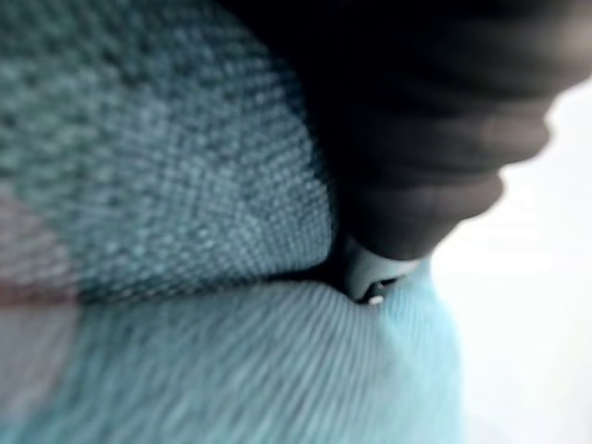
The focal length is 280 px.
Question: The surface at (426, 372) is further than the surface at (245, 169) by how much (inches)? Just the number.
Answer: 1.0

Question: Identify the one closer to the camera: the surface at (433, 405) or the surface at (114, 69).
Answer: surface at (114, 69)

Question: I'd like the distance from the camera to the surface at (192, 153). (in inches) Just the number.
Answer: 2.1

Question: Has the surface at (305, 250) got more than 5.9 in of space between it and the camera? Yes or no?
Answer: No.

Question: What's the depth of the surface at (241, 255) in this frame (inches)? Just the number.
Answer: 2.5

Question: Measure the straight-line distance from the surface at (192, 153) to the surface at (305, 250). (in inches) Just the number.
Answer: 1.4

